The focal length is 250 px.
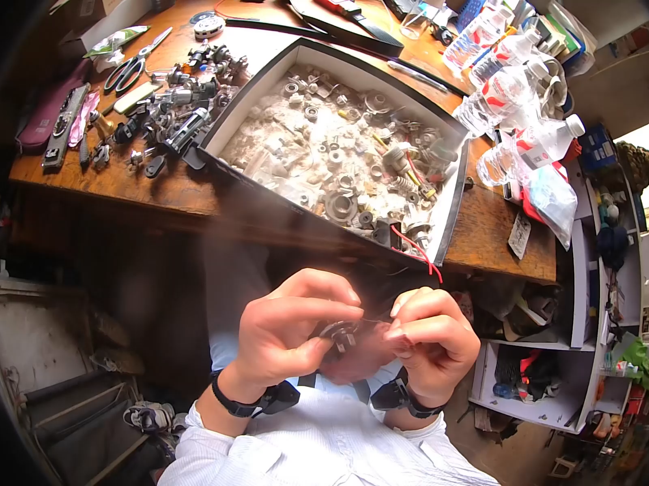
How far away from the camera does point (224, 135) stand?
0.277m

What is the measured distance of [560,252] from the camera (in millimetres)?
877

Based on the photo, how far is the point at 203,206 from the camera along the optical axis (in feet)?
0.930

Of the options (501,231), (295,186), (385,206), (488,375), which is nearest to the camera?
(295,186)

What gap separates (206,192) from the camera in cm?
28.6

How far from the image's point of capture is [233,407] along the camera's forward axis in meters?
0.237

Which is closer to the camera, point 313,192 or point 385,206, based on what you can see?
point 313,192

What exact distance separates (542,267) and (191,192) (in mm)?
688

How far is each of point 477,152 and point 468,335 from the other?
39.8cm

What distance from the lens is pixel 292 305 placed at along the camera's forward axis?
176 millimetres

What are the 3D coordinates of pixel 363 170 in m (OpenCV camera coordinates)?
(0.052, -0.100, 0.331)

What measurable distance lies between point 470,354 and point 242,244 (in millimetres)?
477

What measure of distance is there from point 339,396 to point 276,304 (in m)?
0.309

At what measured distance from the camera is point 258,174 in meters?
0.291

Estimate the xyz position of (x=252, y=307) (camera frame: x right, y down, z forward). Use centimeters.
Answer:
(-5.7, 5.1, 18.9)

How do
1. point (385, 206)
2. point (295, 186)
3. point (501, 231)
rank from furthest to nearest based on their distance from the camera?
point (501, 231) → point (385, 206) → point (295, 186)

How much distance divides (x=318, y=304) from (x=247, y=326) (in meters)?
0.063

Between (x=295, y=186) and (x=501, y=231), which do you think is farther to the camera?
(x=501, y=231)

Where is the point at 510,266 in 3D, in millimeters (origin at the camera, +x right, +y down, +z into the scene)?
(351, 45, 378)

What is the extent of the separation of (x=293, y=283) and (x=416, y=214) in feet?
0.668

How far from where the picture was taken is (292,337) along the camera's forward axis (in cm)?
21.6

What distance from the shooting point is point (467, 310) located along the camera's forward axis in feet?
3.685

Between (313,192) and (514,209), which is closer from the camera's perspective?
(313,192)
